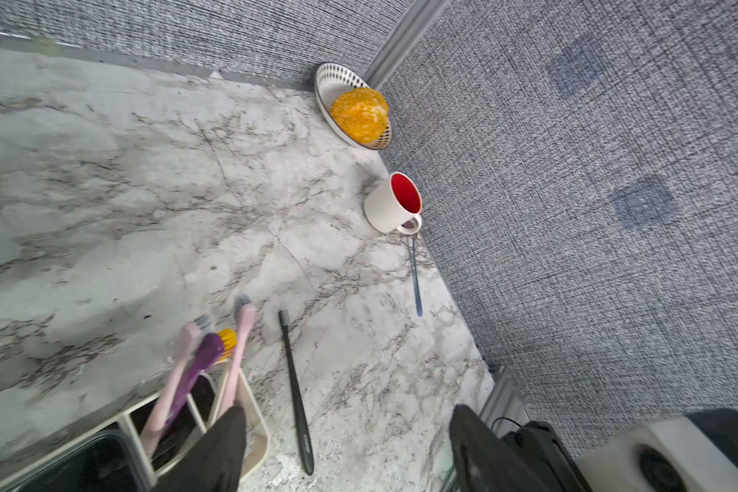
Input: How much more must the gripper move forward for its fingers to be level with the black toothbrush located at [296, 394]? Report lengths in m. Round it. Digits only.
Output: 0.18
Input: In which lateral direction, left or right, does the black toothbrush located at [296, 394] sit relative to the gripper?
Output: left
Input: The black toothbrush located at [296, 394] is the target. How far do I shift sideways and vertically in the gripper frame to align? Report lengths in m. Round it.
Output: left: 0.06, then down: 0.21
